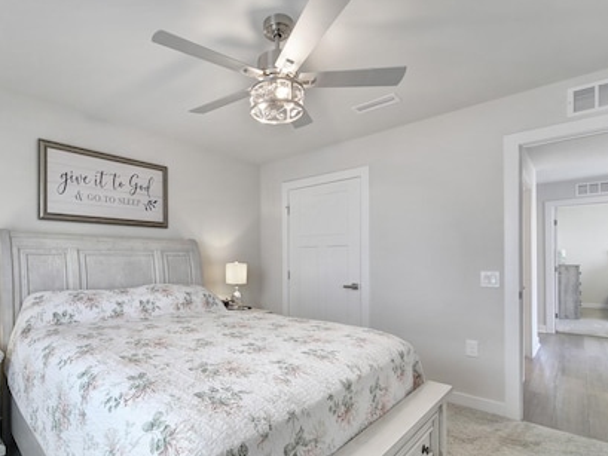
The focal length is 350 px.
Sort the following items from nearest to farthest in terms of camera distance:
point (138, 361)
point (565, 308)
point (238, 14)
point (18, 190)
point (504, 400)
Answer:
point (138, 361)
point (238, 14)
point (18, 190)
point (504, 400)
point (565, 308)

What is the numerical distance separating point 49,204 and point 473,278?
139 inches

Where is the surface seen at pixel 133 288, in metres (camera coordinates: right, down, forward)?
(-1.42, 0.51, 2.66)

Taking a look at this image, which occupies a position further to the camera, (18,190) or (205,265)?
(205,265)

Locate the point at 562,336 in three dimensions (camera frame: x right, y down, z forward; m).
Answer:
(3.92, 1.75, 6.03)

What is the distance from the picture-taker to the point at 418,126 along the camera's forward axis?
3513mm

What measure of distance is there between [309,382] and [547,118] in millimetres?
2744

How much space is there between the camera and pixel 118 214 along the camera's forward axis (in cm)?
300

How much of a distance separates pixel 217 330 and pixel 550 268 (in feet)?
19.1

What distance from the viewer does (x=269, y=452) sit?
1.00 metres

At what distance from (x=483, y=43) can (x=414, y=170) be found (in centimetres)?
126

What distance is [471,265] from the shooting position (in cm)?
317

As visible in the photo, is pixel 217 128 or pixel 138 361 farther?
pixel 217 128

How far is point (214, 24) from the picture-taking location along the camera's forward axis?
1932 millimetres

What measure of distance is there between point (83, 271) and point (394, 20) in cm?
269

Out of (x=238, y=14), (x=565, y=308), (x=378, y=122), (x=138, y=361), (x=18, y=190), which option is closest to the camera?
(x=138, y=361)

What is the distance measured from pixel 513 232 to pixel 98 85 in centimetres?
332

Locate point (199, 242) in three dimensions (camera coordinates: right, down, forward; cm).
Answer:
(-118, 18, 374)

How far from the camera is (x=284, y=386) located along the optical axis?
3.97 ft

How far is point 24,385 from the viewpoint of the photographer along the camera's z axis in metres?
1.59

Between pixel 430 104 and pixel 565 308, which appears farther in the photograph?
pixel 565 308

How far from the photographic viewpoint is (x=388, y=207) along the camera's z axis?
362 cm

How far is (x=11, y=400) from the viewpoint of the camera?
1.93 meters
